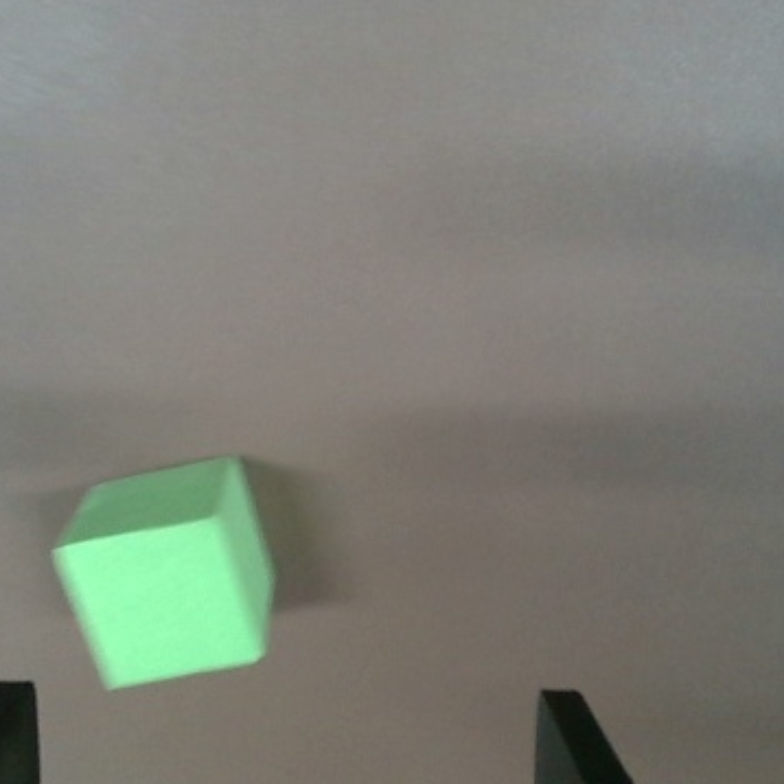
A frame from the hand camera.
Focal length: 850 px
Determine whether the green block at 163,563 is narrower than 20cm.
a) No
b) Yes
b
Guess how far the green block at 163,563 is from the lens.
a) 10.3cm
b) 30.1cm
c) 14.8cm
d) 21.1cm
b
